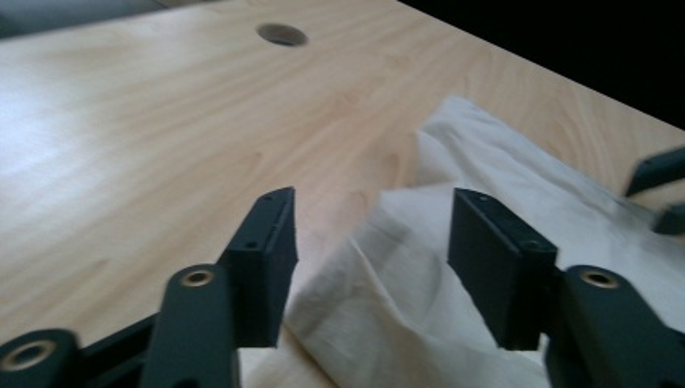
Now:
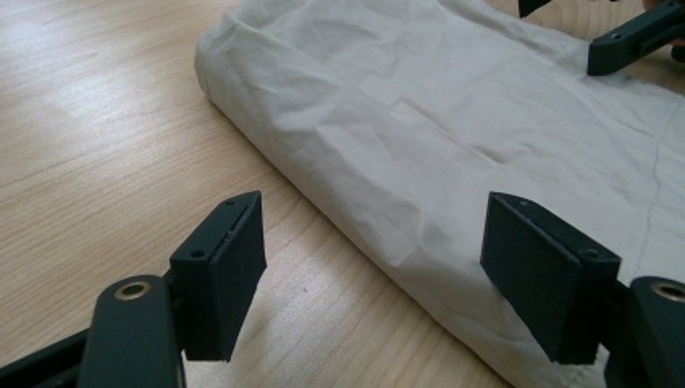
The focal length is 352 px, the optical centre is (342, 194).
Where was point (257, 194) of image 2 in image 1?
on the gripper
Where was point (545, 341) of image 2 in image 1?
on the gripper
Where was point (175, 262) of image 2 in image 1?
on the gripper
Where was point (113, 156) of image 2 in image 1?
out of view
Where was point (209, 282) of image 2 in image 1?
on the gripper
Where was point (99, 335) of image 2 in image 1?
on the gripper
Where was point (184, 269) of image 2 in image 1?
on the gripper
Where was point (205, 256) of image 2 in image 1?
on the gripper
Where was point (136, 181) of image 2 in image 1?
out of view
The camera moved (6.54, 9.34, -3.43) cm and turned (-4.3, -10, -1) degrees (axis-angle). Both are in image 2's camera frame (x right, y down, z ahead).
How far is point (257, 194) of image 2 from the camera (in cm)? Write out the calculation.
In image 1: it moves with the camera, so can't triangulate
Estimated depth ≈ 9.2 cm
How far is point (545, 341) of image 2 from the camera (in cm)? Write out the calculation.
In image 1: it moves with the camera, so can't triangulate
Estimated depth ≈ 6.8 cm
